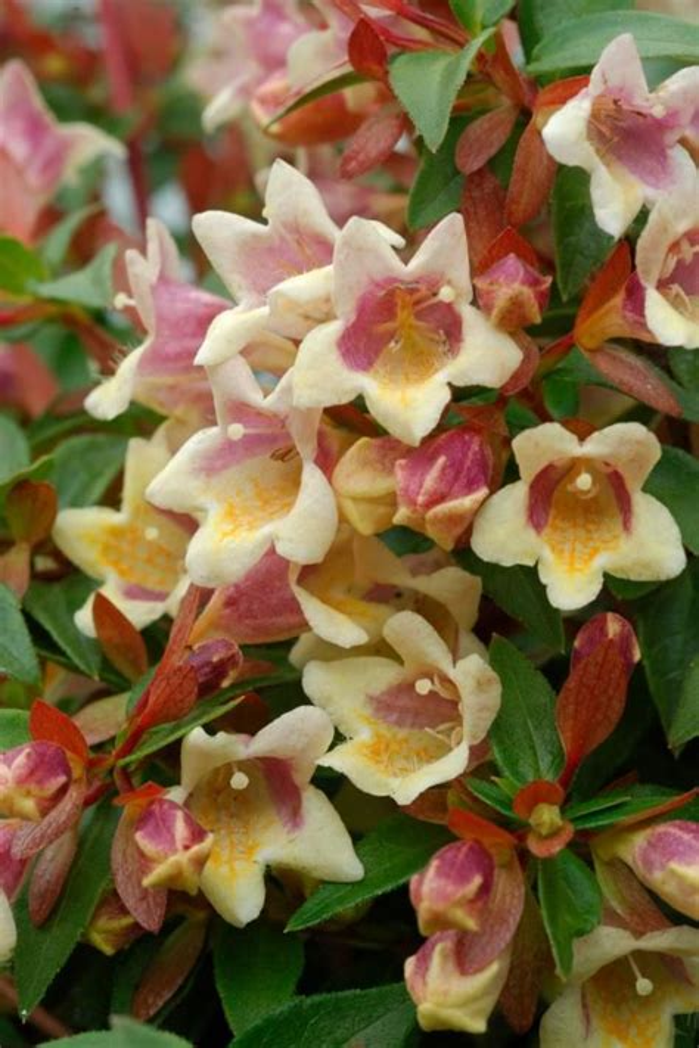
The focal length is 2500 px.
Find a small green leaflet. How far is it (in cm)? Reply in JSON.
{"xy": [67, 911], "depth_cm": 30.1}
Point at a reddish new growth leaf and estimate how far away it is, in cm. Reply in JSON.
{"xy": [120, 638], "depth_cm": 32.0}
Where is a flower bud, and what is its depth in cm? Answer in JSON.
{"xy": [444, 485], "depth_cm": 28.7}
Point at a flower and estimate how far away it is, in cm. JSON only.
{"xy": [400, 332], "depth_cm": 30.3}
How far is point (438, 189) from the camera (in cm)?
32.0
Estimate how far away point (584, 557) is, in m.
0.298
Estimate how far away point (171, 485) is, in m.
0.305
